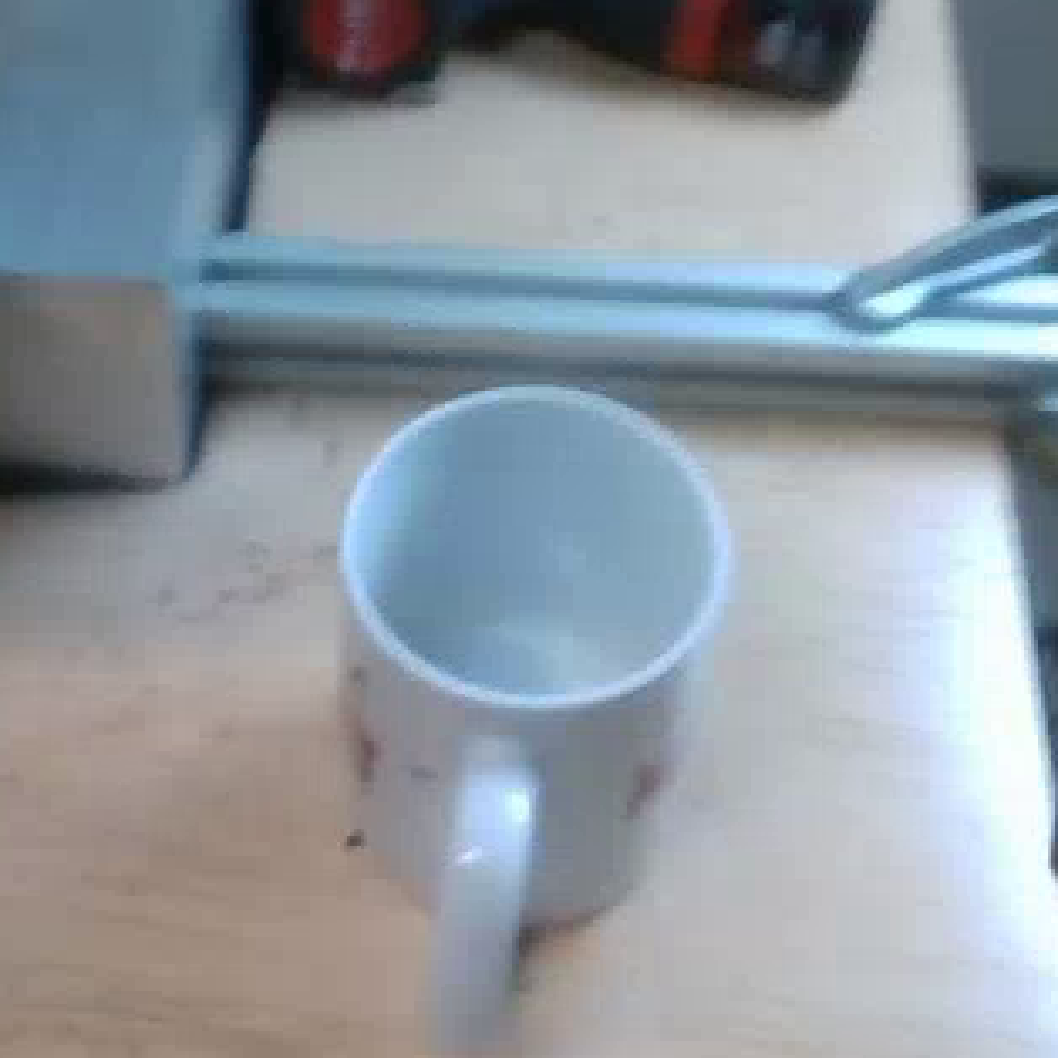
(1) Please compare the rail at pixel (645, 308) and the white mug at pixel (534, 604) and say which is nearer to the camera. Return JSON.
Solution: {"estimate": "white mug"}
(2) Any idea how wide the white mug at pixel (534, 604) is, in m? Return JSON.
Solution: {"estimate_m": 0.070}
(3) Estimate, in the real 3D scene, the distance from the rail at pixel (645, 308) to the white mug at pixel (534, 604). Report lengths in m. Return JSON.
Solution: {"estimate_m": 0.112}
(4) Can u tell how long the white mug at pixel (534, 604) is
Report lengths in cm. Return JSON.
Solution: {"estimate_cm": 12.3}
